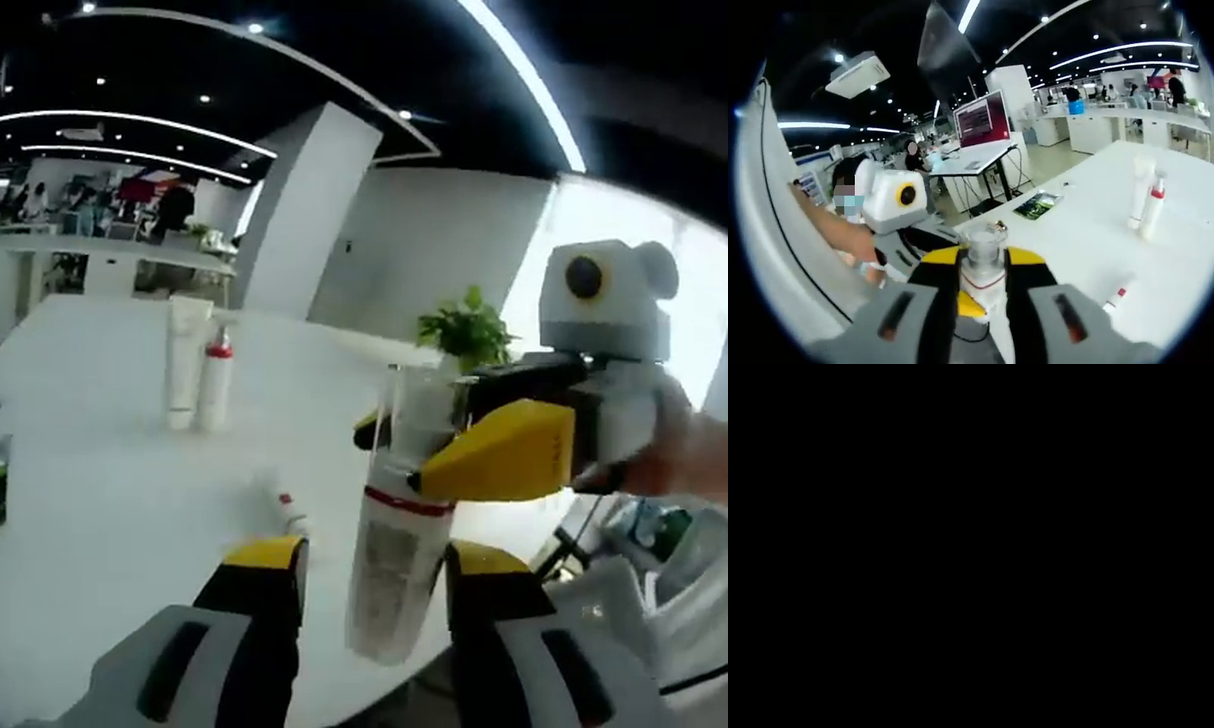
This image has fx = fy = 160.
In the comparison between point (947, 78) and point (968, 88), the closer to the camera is point (947, 78).
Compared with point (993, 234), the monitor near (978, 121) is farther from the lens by 0.65 m.
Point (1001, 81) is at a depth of 4.05 m.
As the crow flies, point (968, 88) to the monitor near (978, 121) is 5.26 m.
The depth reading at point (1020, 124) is 4.44 m.
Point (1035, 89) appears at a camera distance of 4.91 m.
